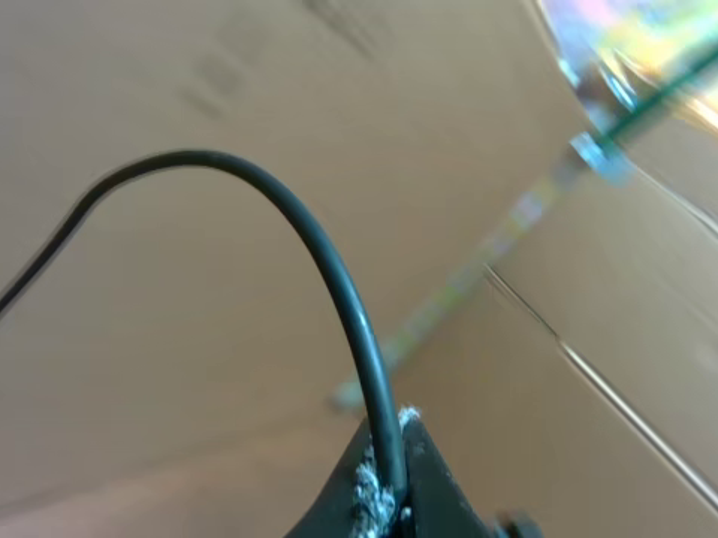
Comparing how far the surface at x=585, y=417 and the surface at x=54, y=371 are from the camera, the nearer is the surface at x=54, y=371.
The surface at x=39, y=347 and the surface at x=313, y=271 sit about 29 cm from each other.
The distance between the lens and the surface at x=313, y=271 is 62 cm.
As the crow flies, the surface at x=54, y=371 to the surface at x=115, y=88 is 28 cm.
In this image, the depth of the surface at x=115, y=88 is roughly 31 cm.
